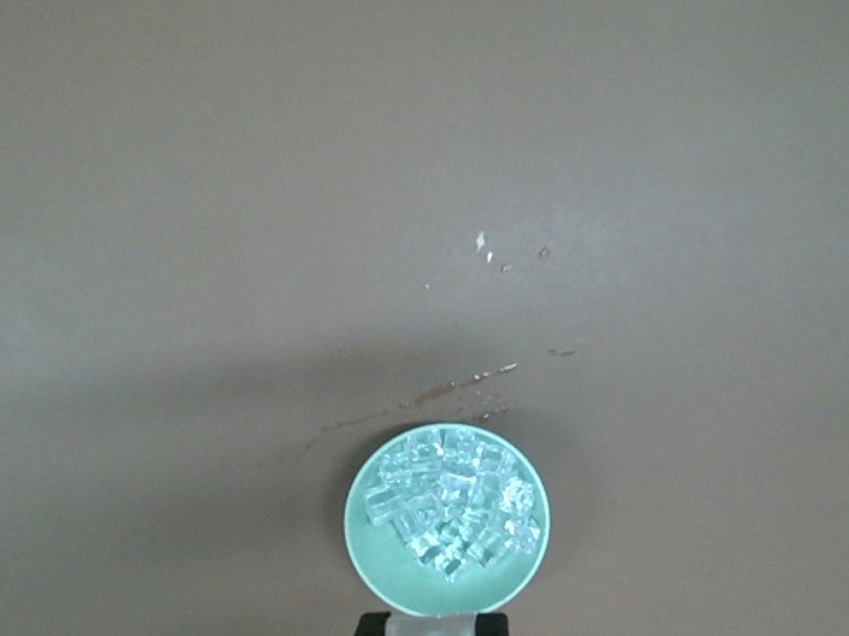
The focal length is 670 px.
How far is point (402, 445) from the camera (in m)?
0.44
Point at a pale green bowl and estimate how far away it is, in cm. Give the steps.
Pixel: (409, 585)
Edges: (346, 528), (547, 509)
Size in pixels = √((547 − 346)² + (528 − 509)²) = 202 px
Real size ≈ 13.2 cm
Distance from the camera = focal length × real size / size in pixels = 670 × 13.2 / 202 = 43.8 cm
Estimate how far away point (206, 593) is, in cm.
48.7
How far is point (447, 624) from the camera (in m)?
0.17
